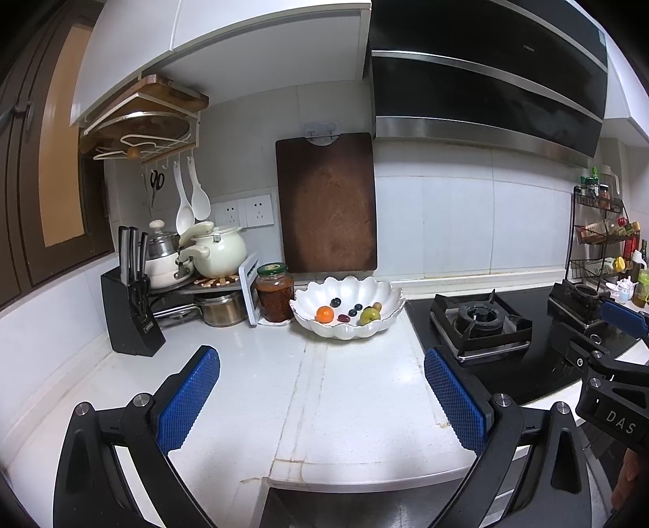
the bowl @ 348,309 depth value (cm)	68.7
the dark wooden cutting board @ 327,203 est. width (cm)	27.1
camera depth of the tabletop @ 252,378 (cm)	45.4
